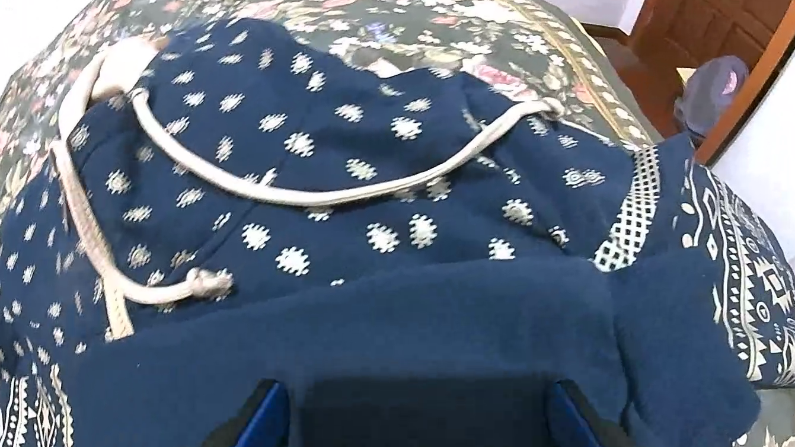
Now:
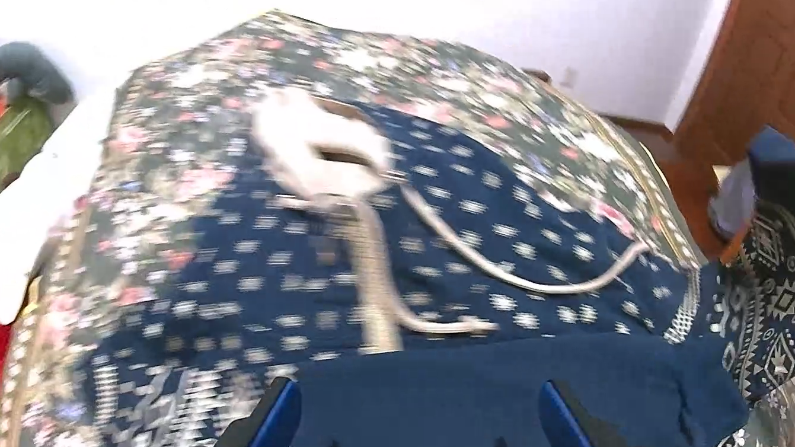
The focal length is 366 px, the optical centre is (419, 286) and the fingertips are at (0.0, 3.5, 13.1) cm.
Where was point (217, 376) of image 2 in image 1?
[25, 384]
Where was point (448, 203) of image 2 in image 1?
[199, 108]
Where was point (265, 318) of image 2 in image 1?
[40, 311]
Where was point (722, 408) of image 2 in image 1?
[717, 401]
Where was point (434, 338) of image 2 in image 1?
[164, 309]
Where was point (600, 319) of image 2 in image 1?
[447, 238]
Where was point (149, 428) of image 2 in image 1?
out of view
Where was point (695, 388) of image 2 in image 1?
[661, 358]
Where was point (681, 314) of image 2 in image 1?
[628, 213]
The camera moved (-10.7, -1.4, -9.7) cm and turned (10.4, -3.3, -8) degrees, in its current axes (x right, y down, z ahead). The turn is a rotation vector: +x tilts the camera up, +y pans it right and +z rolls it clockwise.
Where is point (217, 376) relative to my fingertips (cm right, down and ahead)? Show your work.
Match in image 1: (25, 384)
Lens distortion: too large to triangulate
Depth ≈ 21.6 cm
Right of the camera ≈ -13.8 cm
Down from the camera ≈ 6.1 cm
From the fingertips = (right, down, depth) - fingertips = (-13.8, 6.1, 21.6) - (0.0, 3.5, 13.1) = (-13.8, 2.6, 8.5) cm
Would closing now pinch that exact spot? no
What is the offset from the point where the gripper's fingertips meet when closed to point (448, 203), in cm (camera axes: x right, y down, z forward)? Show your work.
Match in image 1: (199, 108)
Lens distortion: too large to triangulate
Depth ≈ 25.6 cm
Right of the camera ≈ 2.1 cm
Down from the camera ≈ -6.0 cm
From the fingertips = (right, down, depth) - fingertips = (2.1, -6.0, 25.6) - (0.0, 3.5, 13.1) = (2.1, -9.5, 12.5) cm
Would closing now pinch that exact spot? no
